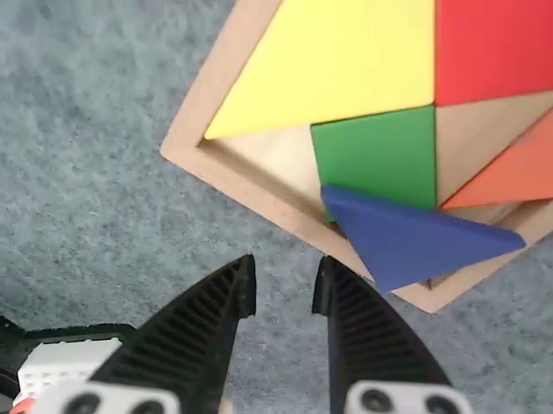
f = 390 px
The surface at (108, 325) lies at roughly 7.6 inches from the camera.
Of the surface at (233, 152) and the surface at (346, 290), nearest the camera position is the surface at (346, 290).
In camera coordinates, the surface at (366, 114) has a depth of 4.5 inches.
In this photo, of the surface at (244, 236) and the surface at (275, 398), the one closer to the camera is the surface at (244, 236).
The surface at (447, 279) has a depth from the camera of 5.8 inches.
